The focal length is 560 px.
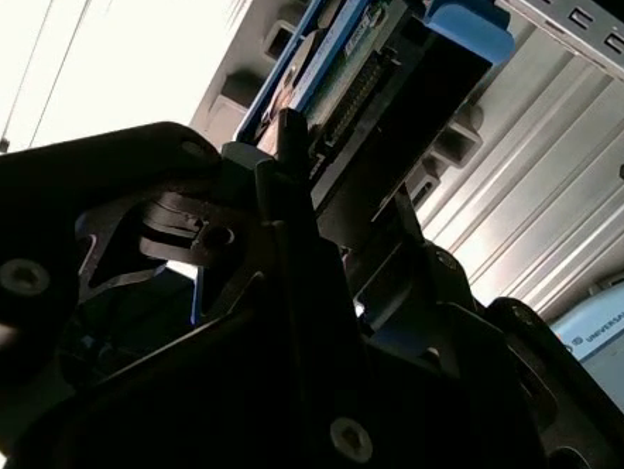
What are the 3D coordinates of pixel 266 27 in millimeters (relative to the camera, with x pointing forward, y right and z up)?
(412, -35, 156)

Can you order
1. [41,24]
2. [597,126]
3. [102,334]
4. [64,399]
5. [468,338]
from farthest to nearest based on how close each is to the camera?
1. [102,334]
2. [597,126]
3. [41,24]
4. [468,338]
5. [64,399]

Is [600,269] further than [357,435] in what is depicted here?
Yes

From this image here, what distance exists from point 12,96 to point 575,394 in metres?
0.47

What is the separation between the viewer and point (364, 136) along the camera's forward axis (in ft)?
0.42

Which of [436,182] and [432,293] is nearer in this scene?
[432,293]

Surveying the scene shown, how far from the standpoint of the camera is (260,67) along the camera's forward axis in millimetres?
430

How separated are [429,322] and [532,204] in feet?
1.44

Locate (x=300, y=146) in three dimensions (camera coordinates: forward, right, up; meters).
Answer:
(0.130, -0.003, 0.021)

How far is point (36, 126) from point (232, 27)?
192 millimetres

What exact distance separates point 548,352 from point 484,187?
0.40 m

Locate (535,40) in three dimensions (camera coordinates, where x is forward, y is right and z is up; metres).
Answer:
(0.429, 0.172, 0.150)

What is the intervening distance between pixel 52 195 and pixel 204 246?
35 mm

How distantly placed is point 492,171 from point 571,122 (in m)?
0.07

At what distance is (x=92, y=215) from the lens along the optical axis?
0.09 meters

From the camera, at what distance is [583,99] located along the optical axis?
45.7 centimetres

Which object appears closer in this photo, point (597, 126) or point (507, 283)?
point (597, 126)

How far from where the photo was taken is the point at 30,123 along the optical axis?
461mm

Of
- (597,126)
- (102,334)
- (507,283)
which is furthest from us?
(102,334)

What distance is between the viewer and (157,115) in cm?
45.8

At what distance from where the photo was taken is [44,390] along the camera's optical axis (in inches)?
2.73

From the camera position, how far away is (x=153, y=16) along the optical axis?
0.41m

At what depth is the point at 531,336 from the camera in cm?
12.1
